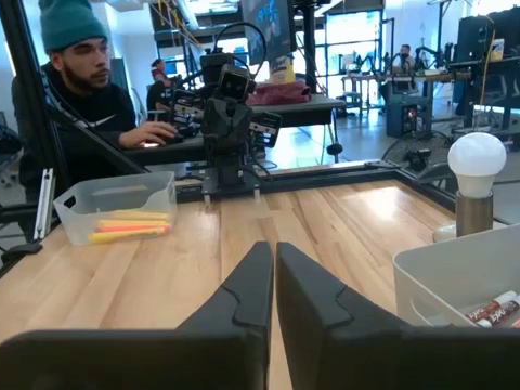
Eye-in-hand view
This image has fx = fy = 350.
* **the white bulb @ (478, 151) distance from lens:** 0.40 m
* **the white bulb @ (478, 151) span:** 0.08 m
